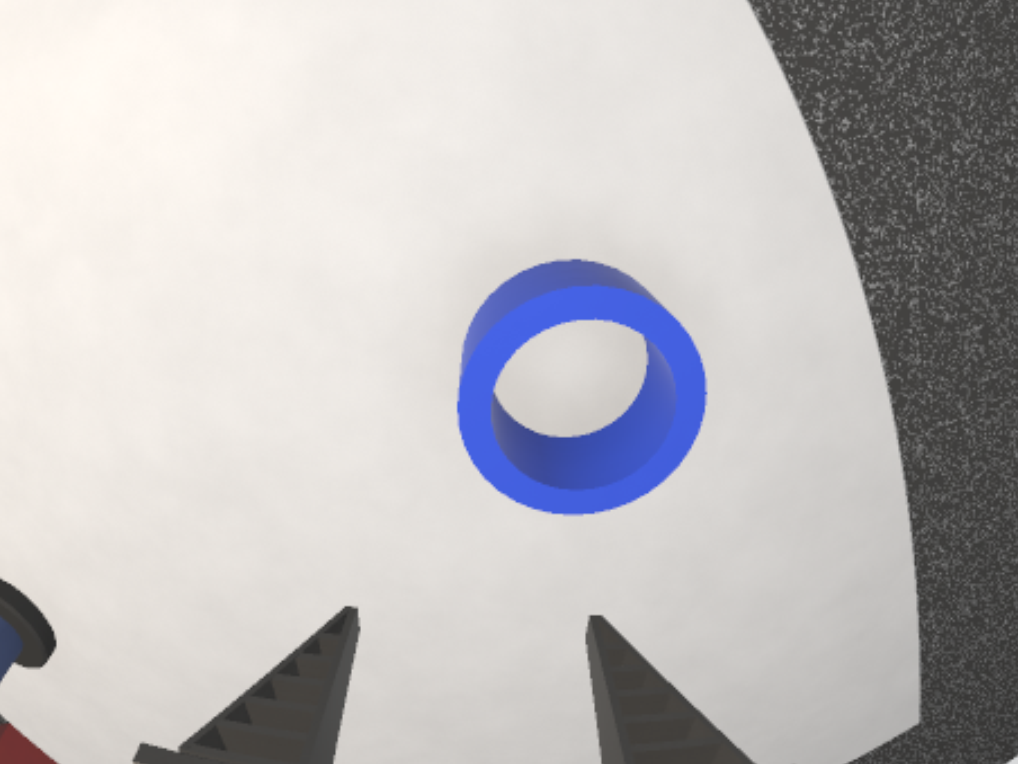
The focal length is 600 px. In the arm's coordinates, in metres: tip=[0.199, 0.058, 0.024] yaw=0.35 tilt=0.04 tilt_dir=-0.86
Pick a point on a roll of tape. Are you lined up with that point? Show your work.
Roll of tape: at (604, 451)
Going straight down, the gripper lands at: (475, 439)
Error right in the image ≈ 0.061 m
Error up in the image ≈ -0.020 m
Image right, in the arm's axes = (cos(yaw), sin(yaw)) = (cos(0.35), sin(0.35)) = (0.939, 0.343)
Image up, in the arm's axes = (-sin(yaw), cos(yaw)) = (-0.343, 0.939)
Move = error right * image right + error up * image up = 0.061 * (0.939, 0.343) + (-0.020) * (-0.343, 0.939) = (0.064, 0.002) m
Target = tip + move = (0.199, 0.058) + (0.064, 0.002) = (0.263, 0.060) m
Distance to move = sqrt(0.064^2 + 0.002^2) = 0.064 m
Lined up (within 0.02 m)? 0.064 >= 0.02, so no
